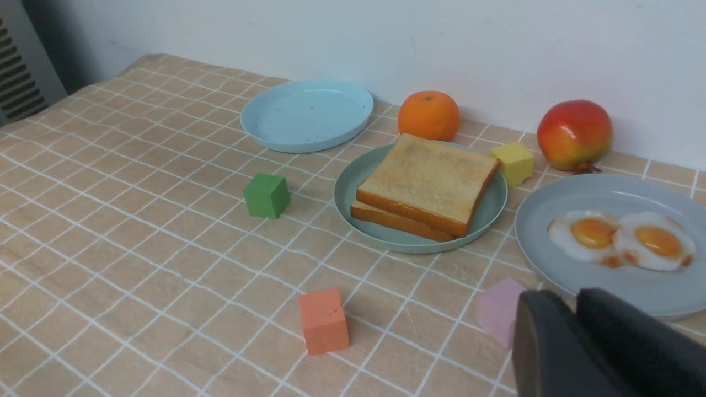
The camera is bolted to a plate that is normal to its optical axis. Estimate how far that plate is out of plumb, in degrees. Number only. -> 38
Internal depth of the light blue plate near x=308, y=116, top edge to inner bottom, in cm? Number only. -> 1.8
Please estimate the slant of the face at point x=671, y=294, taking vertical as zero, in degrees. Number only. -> 87
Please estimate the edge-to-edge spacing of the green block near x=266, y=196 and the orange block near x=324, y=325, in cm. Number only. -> 15.3
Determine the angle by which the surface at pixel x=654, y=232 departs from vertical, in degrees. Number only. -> 83
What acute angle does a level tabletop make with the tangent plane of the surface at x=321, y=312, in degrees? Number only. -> 1
